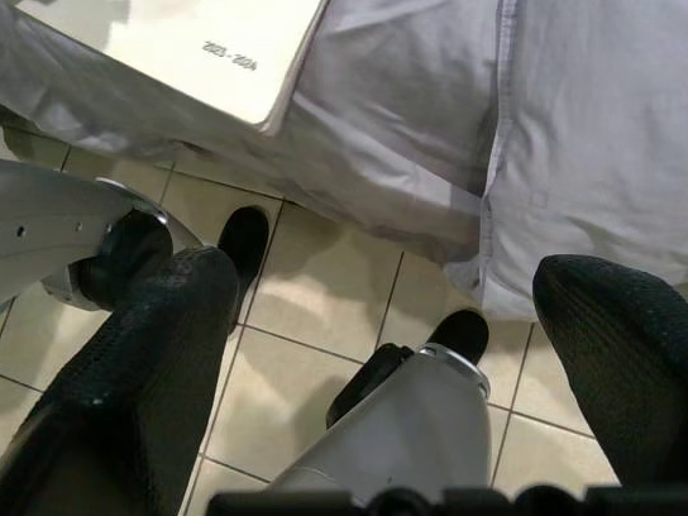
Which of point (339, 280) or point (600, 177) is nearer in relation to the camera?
point (600, 177)

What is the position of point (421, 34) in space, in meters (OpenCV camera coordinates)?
(0.040, -0.114, 0.257)

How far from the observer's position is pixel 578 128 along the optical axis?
230 millimetres

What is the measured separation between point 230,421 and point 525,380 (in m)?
0.400

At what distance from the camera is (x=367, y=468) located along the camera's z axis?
0.607 ft

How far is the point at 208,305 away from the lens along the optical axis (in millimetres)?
86

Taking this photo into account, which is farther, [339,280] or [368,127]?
[339,280]

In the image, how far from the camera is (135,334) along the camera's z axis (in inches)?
2.69

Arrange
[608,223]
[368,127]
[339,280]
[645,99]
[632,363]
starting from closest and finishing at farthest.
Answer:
[632,363] → [645,99] → [608,223] → [368,127] → [339,280]

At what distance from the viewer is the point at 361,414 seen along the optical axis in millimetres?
217

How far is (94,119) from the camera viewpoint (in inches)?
16.60

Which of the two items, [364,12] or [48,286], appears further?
[48,286]

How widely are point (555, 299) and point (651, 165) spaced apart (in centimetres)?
16.9

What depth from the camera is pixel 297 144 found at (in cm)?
32.8

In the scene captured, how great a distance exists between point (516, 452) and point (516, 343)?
134 mm

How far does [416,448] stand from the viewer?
0.672 ft

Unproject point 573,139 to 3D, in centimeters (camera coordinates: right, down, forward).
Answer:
(10.6, -5.4, 23.3)

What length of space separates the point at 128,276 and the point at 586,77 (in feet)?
1.041

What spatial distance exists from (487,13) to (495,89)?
0.037m

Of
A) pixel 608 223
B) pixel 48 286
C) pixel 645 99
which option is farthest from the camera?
pixel 48 286

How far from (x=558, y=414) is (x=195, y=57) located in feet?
1.945

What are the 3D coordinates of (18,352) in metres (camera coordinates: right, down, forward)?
(-0.507, 0.146, 0.821)

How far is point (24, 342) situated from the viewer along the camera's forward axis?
0.821 metres
